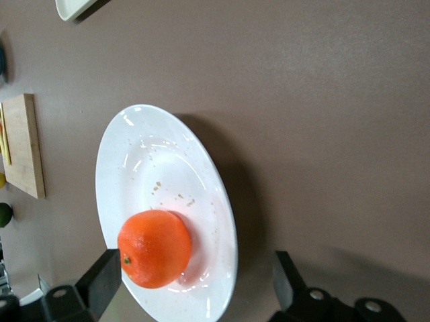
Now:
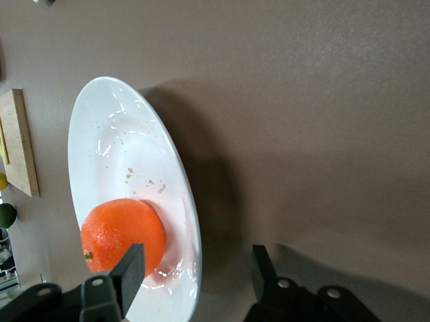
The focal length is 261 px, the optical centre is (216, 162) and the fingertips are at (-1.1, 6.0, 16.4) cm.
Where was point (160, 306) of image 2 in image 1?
[186, 305]
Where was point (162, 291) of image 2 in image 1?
[188, 292]
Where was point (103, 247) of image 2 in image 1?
[143, 254]
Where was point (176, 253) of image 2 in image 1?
[202, 260]
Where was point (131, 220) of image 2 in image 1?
[166, 230]
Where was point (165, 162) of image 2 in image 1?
[195, 179]
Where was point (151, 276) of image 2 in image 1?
[177, 280]
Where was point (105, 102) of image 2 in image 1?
[140, 124]
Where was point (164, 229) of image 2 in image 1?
[190, 237]
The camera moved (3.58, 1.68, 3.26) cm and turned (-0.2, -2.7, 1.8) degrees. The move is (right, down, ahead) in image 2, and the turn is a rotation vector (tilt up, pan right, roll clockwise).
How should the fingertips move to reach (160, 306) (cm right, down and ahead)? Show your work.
Match in image 1: (186, 305)
Lens distortion: small
Corrected for the turn = (186, 305) rotated by (0.2, 2.7, -1.8) degrees = (203, 304)
Shift in x = 203 - 160 = 43 px
Pixels from centre = 203 - 216 = -13 px
Depth = (focal length * move right - pixels from centre * move ahead) / shift = (261 * 3.58 - (-13) * 3.26) / 43 = (934.38 - (-42.38)) / 43 = 976.76 / 43 = 22.7 cm
Right of the camera ≈ -5.0 cm
Down from the camera ≈ 12.7 cm
From the fingertips = (right, down, depth) - fingertips = (-5.0, 12.7, 22.7) - (-1.1, 6.0, 16.4) = (-3.9, 6.7, 6.3) cm
Would the fingertips close on that exact spot? no
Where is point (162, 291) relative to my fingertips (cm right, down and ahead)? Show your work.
Match in image 1: (188, 292)
Lens distortion: small
Corrected for the turn = (188, 292) rotated by (0.2, 2.7, -1.8) degrees = (204, 291)
Shift in x = 204 - 162 = 42 px
Pixels from centre = 204 - 216 = -12 px
Depth = (focal length * move right - pixels from centre * move ahead) / shift = (261 * 3.58 - (-12) * 3.26) / 42 = (934.38 - (-39.12)) / 42 = 973.5 / 42 = 23.2 cm
Right of the camera ≈ -4.9 cm
Down from the camera ≈ 11.6 cm
From the fingertips = (right, down, depth) - fingertips = (-4.9, 11.6, 23.2) - (-1.1, 6.0, 16.4) = (-3.8, 5.6, 6.8) cm
Would the fingertips close on that exact spot? no
